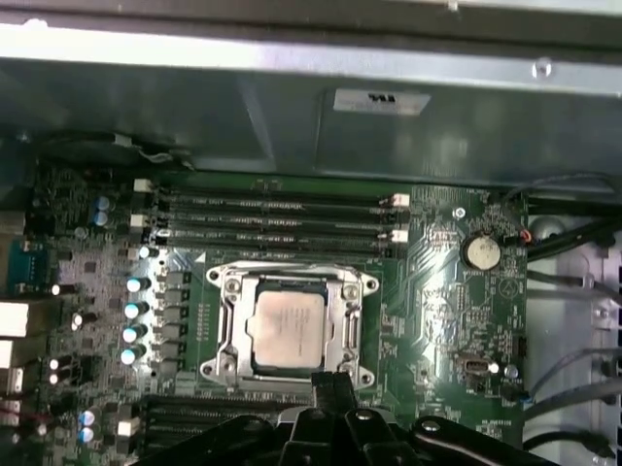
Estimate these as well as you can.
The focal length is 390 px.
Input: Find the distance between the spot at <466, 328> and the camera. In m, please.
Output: 0.23 m
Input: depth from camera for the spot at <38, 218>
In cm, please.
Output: 22 cm
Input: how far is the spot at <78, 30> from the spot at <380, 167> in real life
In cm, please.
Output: 16 cm
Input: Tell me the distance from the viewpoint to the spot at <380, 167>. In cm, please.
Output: 21 cm
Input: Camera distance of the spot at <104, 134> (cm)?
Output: 18 cm
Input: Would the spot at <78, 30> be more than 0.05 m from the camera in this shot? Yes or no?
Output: yes
